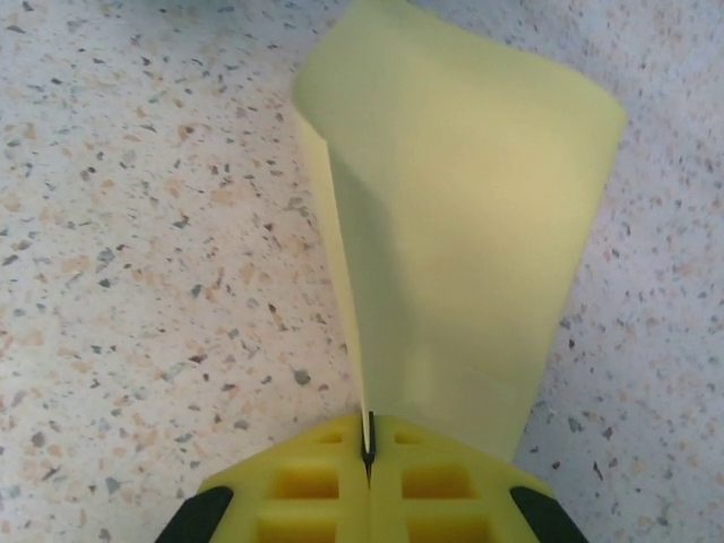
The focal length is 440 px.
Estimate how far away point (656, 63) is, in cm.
16.9
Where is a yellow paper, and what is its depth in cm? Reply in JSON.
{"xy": [460, 152], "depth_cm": 12.6}
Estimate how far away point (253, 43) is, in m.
0.13
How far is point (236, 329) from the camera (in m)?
0.10
